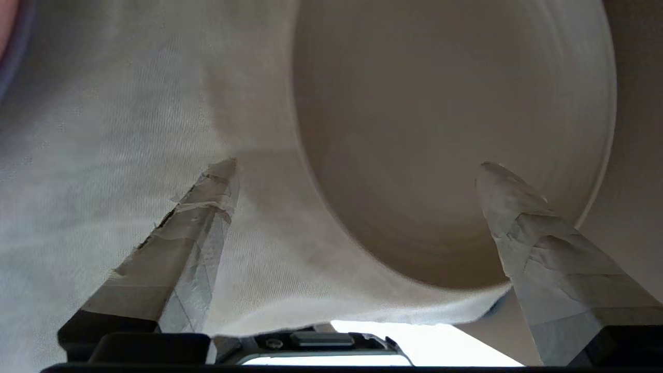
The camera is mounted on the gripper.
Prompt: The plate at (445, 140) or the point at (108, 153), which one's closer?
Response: Should be the point at (108, 153).

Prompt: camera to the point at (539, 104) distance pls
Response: It's about 20.6 centimetres away.

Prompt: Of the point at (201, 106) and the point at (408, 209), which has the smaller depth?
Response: The point at (201, 106) is in front.

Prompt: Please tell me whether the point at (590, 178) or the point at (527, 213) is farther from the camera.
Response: The point at (590, 178) is the more distant one.

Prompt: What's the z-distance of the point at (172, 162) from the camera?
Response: Close to 12.6 centimetres.

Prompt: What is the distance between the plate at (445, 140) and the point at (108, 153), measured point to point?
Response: Looks like 15.7 centimetres.

